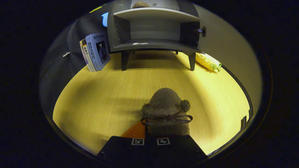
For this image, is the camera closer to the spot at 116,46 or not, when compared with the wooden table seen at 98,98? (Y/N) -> N.
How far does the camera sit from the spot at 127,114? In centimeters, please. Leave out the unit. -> 17.5
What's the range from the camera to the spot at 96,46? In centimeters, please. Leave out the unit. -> 25.0
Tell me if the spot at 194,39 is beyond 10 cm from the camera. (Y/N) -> Y.
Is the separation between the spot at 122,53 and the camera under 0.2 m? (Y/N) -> N.
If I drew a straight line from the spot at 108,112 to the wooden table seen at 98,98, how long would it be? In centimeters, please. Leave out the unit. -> 7.7
